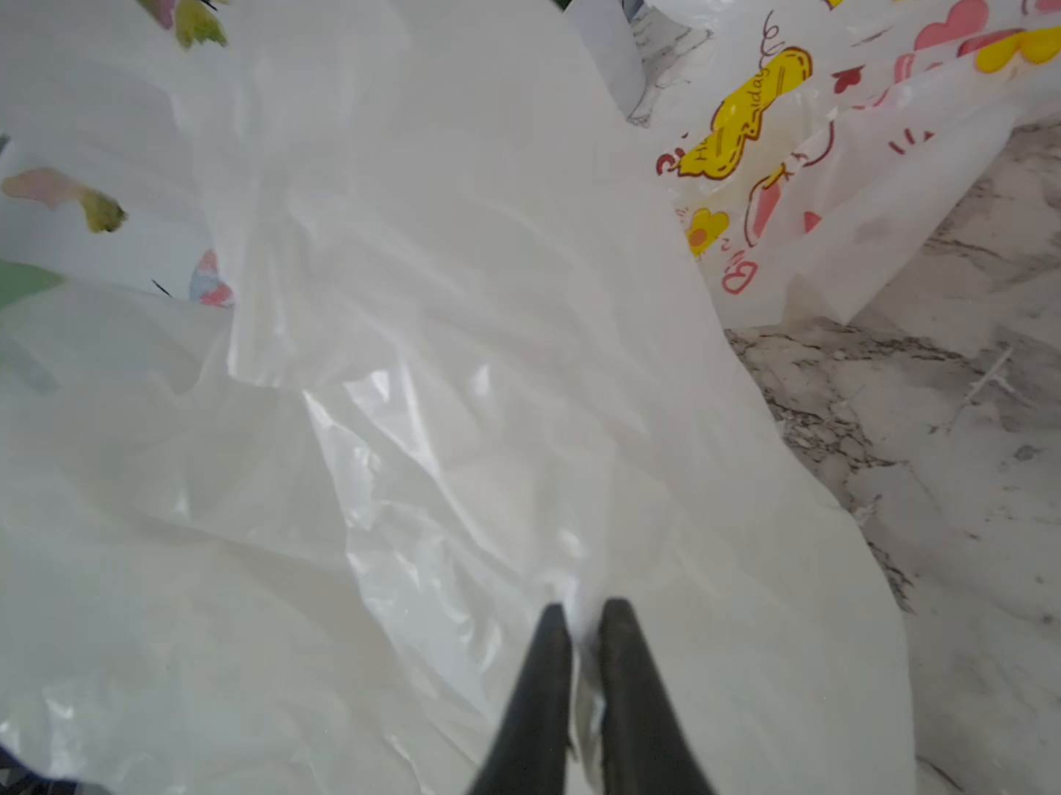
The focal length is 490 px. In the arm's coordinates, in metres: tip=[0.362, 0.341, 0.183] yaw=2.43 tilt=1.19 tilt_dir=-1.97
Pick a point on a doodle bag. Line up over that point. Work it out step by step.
Doodle bag: pixel (901, 38)
Spot straight below the gripper: (829, 689)
Error right in the picture ≈ 0.125 m
Error up in the picture ≈ 0.250 m
Picture right, in the arm's axes = (cos(yaw), sin(yaw)) = (cos(2.43), sin(2.43)) = (-0.757, 0.653)
Picture up, in the arm's axes = (-sin(yaw), cos(yaw)) = (-0.653, -0.757)
Move = error right · picture right + error up · picture up = 0.125 · (-0.757, 0.653) + 0.250 · (-0.653, -0.757) = (-0.258, -0.108) m
Target = tip + move = (0.362, 0.341) + (-0.258, -0.108) = (0.104, 0.233) m
Length of the move = √((-0.258)² + (-0.108)²) = 0.280 m
Lined up before moving (within 0.02 m)? 0.280 ≥ 0.02, so no
